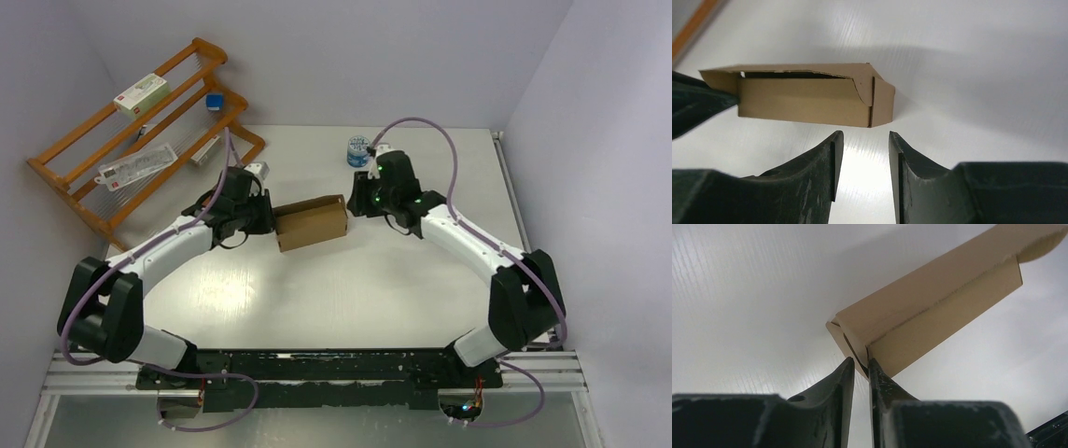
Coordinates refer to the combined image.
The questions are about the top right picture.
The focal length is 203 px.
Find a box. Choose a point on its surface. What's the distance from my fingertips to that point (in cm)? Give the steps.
Where the fingertips would meet: at (866, 136), depth ≈ 14.9 cm
Box: at (803, 100), depth ≈ 22.0 cm
Ahead = object depth - fingertip depth = 22.0 - 14.9 = 7.1 cm
Right of the fingertips ≈ -7.1 cm
Down from the fingertips ≈ -3.0 cm
Total distance = sqrt(ahead^2 + right^2 + down^2) = sqrt(7.1^2 + (-7.1)^2 + (-3.0)^2) = 10.5 cm
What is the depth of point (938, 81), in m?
0.268
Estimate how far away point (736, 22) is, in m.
0.376
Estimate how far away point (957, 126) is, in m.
0.261
